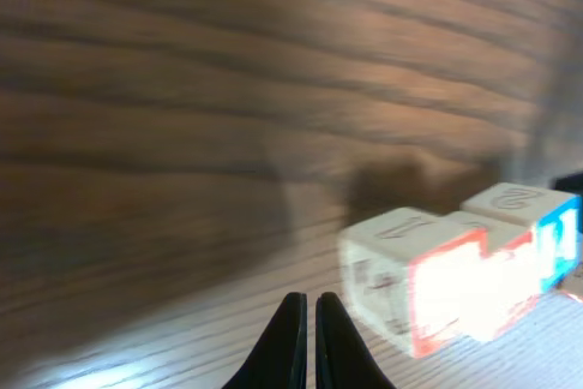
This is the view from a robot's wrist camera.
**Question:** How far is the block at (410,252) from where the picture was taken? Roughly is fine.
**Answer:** about 10 cm

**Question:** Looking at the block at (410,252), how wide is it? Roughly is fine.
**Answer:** about 4 cm

